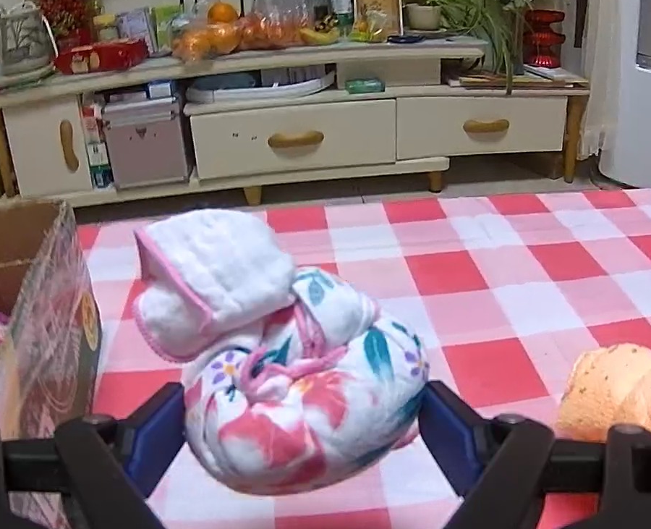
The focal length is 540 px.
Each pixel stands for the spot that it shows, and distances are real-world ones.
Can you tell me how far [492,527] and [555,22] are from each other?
1.629m

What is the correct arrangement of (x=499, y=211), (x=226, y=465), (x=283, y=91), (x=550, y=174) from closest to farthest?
(x=226, y=465) → (x=499, y=211) → (x=283, y=91) → (x=550, y=174)

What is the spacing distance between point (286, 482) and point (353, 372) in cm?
2.9

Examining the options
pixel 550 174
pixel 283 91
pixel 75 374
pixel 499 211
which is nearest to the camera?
pixel 75 374

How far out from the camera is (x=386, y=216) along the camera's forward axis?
1.467 ft

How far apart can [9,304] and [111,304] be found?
0.243 ft

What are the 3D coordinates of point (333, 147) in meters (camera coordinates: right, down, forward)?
(0.021, -0.285, 1.306)

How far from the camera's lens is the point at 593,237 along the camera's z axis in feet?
1.355

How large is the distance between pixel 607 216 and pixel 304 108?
36.02 inches

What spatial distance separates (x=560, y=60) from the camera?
1462 mm

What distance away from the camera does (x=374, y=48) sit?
1.209 metres

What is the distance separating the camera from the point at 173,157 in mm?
1252

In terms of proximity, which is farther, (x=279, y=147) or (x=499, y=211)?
(x=279, y=147)

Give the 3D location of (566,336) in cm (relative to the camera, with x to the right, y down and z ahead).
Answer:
(15.0, 4.5, 31.0)

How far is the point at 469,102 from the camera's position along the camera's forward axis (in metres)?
1.297

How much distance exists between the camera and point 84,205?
1389 mm

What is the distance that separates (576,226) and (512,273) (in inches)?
4.23

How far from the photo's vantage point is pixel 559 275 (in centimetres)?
36.7

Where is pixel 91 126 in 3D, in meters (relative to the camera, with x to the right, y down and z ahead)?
(-0.573, -0.341, 1.211)

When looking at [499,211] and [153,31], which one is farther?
[153,31]

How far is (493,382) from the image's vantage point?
0.281 m

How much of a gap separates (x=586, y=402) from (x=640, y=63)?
138.3cm

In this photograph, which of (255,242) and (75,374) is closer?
(255,242)
